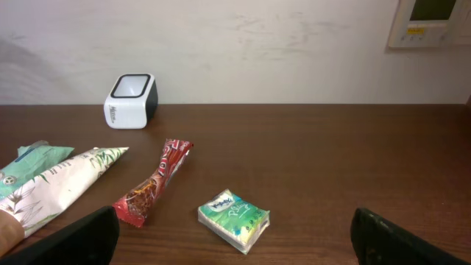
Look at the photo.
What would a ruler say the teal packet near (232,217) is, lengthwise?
7.1 cm, roughly.
